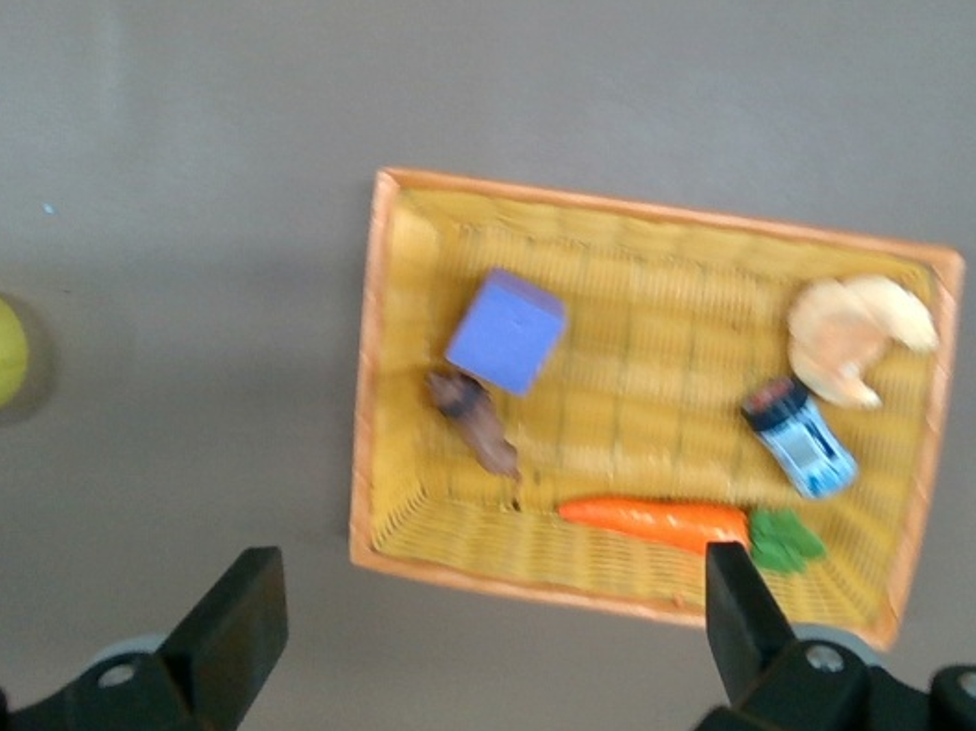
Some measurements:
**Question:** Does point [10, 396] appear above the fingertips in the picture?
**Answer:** Yes.

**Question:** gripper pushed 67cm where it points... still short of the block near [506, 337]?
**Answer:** no

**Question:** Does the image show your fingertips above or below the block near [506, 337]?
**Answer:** The fingertips appear below the block near [506, 337] in the image.

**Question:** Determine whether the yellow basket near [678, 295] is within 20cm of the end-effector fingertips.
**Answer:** no

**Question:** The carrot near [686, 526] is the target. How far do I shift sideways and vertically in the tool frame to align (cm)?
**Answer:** Go 11.9cm to the right and 15.5cm down.

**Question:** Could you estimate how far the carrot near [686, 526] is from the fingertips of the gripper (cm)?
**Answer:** I estimate 40.2cm.

